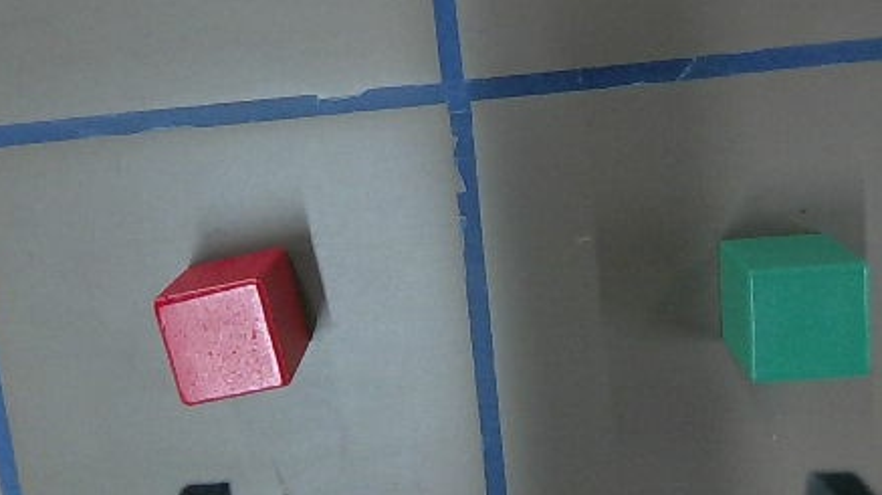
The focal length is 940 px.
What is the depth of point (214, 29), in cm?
42.3
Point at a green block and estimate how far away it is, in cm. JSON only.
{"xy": [794, 291], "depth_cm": 38.2}
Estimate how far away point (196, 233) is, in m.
0.441
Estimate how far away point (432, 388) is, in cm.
44.9
